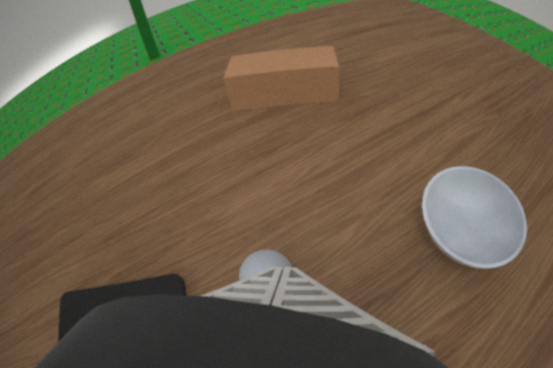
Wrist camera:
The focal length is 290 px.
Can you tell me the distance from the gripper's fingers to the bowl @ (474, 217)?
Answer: 0.205 metres.
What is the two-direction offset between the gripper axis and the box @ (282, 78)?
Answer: Left: 0.027 metres / up: 0.107 metres.
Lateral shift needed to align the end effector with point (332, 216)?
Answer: Right: 0.027 metres.
